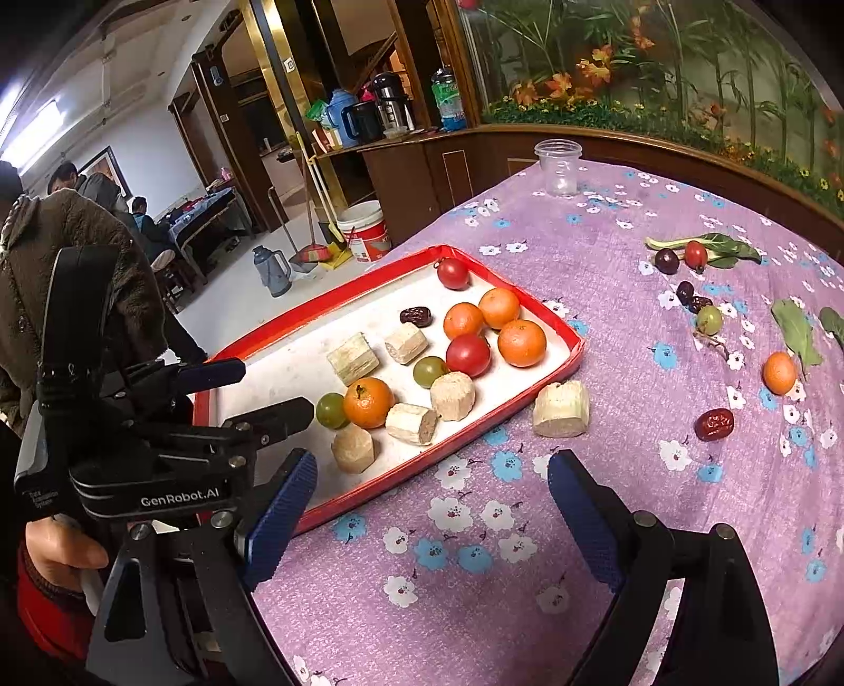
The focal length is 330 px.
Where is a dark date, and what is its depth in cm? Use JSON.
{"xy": [417, 315], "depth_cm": 28.0}
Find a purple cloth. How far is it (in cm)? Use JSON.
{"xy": [400, 591], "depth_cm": 15.3}
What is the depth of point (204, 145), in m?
2.810
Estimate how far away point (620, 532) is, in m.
0.065
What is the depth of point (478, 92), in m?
1.051
